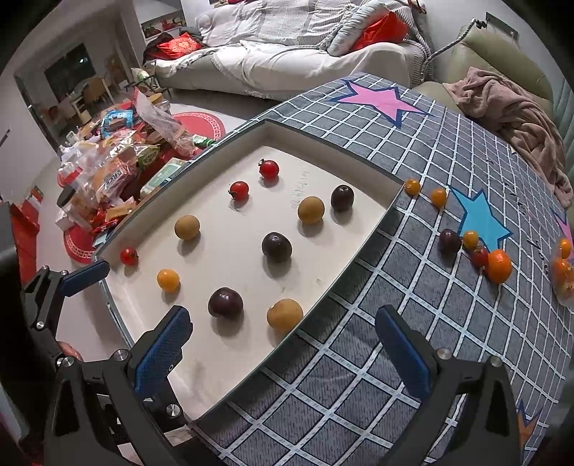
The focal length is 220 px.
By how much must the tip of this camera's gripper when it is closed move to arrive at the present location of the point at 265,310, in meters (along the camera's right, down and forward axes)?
(-0.015, 0.019, 0.052)

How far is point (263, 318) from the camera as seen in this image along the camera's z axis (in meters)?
0.178

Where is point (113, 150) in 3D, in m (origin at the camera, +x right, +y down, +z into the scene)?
(-0.500, -0.283, 0.470)

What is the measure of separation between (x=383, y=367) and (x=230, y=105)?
1.874 m

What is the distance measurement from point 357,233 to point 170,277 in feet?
0.608

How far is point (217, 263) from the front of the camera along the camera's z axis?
206 millimetres

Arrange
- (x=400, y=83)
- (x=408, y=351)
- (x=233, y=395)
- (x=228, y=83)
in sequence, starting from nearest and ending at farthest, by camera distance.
1. (x=408, y=351)
2. (x=233, y=395)
3. (x=400, y=83)
4. (x=228, y=83)

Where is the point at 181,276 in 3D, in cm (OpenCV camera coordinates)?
(-10.0, 3.1, 20.2)

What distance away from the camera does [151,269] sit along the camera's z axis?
0.687ft

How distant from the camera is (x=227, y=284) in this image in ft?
0.641

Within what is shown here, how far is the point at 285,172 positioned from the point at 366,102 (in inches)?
11.14

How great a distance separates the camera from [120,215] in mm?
441

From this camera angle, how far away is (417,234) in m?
0.205

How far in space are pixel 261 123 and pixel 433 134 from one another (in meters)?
0.311

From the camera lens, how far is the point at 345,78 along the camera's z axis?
1.390 feet

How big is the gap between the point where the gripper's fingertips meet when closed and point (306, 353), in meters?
0.065

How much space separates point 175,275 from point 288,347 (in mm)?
121

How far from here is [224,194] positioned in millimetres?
250

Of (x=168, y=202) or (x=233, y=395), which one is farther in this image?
(x=168, y=202)

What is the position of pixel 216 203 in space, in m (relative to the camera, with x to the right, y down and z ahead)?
(-0.076, -0.049, 0.245)

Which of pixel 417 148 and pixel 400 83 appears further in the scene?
pixel 400 83

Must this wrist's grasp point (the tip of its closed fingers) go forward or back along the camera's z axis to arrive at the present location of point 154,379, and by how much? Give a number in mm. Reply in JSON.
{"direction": "back", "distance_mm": 64}

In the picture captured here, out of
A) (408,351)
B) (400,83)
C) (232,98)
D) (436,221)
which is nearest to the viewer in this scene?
(408,351)

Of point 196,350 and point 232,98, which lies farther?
point 232,98

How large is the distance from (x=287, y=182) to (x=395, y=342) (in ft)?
0.690

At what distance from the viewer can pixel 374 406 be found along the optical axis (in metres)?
0.134

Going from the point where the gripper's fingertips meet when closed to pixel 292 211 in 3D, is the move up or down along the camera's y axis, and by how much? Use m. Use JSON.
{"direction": "up", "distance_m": 0.071}
